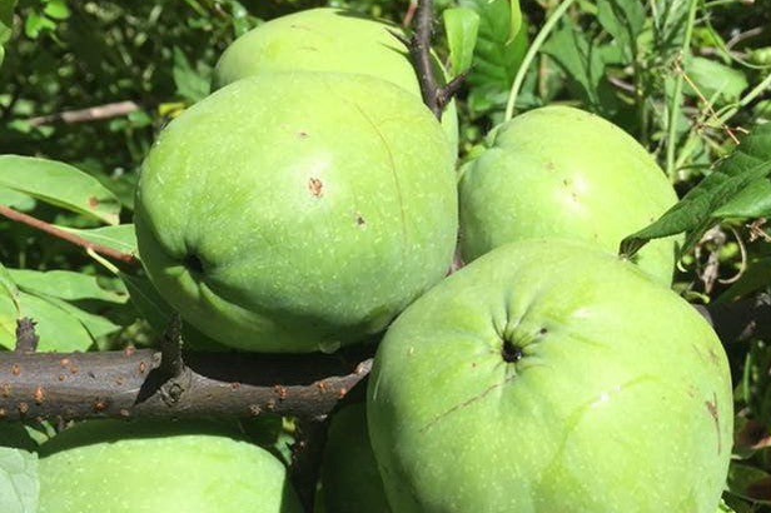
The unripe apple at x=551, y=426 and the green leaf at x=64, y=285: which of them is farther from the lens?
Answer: green leaf
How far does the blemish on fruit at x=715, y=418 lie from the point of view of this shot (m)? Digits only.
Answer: 0.332
